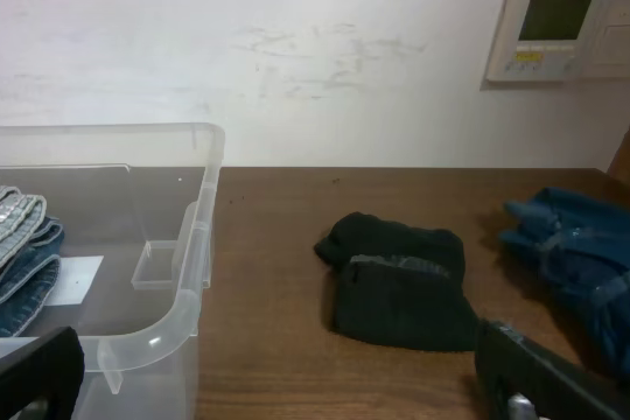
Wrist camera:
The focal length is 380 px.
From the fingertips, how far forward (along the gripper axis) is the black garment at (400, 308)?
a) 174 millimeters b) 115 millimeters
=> a
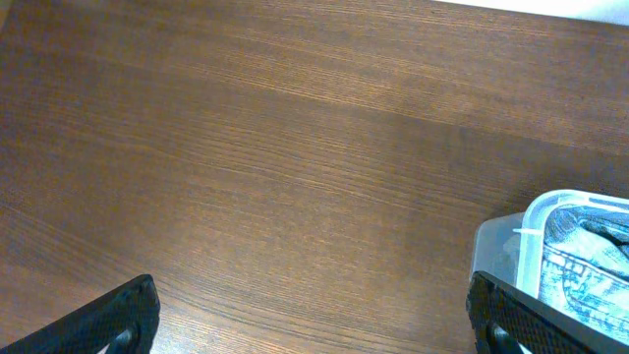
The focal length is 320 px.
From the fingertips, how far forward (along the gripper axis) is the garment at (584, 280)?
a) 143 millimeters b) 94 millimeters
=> b
